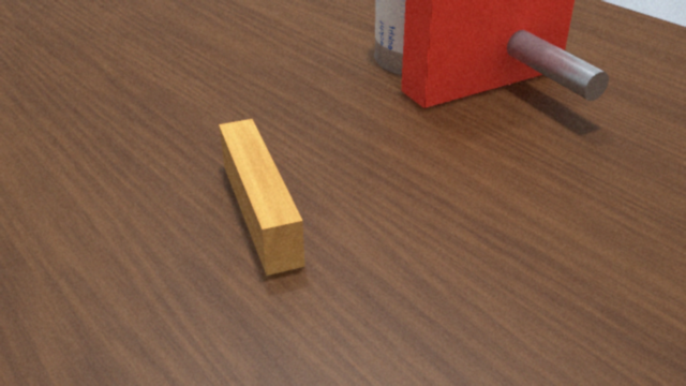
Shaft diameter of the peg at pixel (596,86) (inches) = 0.7
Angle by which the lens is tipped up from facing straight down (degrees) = 54
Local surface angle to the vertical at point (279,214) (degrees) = 90
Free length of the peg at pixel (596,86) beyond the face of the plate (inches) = 2.5
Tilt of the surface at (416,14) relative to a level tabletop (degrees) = 90
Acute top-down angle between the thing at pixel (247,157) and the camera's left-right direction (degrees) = 71
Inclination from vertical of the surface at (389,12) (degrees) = 0
